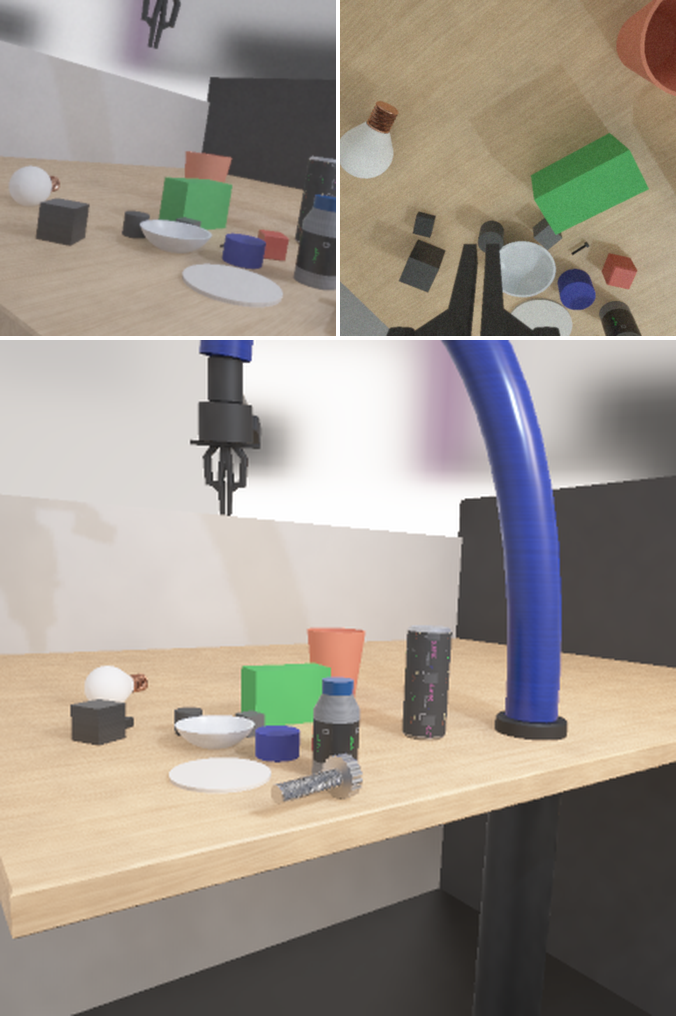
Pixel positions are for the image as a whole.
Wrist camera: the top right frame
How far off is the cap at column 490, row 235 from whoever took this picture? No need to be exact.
Approximately 40 centimetres
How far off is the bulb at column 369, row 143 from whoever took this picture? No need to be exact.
Approximately 34 centimetres
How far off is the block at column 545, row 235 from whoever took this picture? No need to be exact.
Approximately 41 centimetres
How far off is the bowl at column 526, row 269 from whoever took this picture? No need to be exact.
Approximately 45 centimetres
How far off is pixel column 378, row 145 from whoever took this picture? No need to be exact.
Approximately 35 centimetres
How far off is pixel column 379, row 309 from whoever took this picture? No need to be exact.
Approximately 48 centimetres
